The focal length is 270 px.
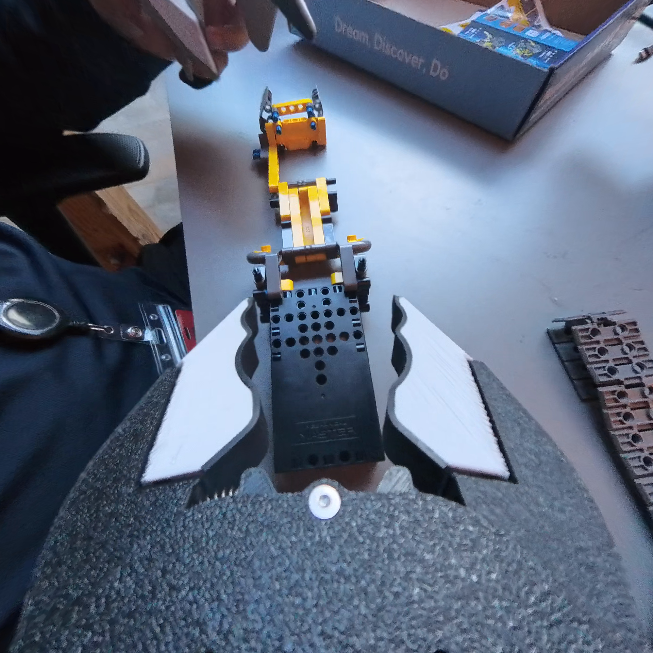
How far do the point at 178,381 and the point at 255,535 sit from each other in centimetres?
5.3

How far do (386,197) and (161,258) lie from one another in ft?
0.86

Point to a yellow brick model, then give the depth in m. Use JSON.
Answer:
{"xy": [304, 212], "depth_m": 0.218}

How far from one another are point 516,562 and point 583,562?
0.047 feet

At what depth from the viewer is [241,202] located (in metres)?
0.25

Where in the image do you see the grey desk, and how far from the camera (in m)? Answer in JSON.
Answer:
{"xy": [459, 247], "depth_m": 0.218}

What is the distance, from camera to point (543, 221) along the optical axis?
0.735 ft

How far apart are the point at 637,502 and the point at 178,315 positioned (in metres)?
0.33

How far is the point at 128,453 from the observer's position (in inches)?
2.50

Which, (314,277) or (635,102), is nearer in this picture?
(314,277)

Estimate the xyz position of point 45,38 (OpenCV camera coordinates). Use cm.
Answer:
(-22.5, -23.0, 21.9)

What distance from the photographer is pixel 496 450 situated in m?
0.07

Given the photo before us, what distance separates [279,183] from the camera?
0.22m

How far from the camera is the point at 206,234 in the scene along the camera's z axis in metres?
0.23

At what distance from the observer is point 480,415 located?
73 millimetres

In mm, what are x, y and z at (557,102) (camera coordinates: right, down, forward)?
(241, -233, 286)

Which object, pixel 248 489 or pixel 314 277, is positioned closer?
pixel 248 489

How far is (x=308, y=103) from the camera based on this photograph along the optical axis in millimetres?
254

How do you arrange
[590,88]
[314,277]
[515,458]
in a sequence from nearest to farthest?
1. [515,458]
2. [314,277]
3. [590,88]
